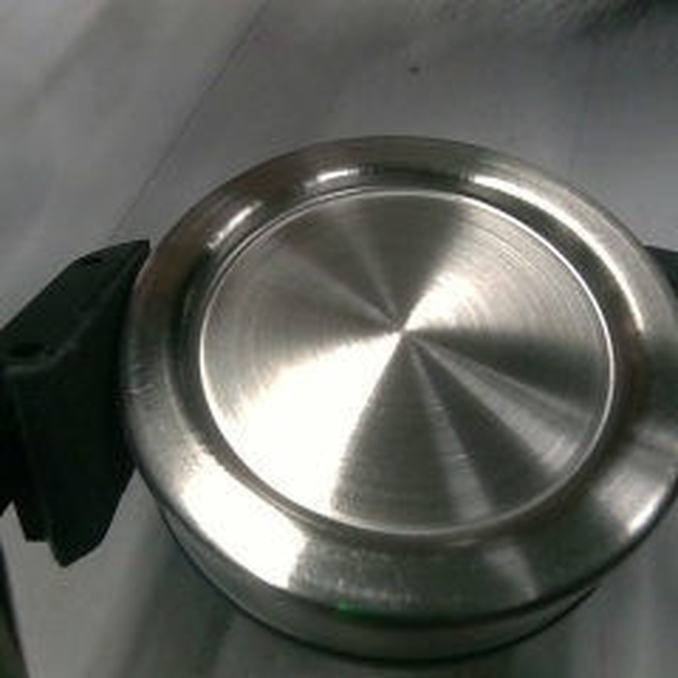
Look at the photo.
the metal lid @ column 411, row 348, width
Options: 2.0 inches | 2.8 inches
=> 2.8 inches
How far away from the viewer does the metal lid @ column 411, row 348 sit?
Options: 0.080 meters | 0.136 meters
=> 0.080 meters
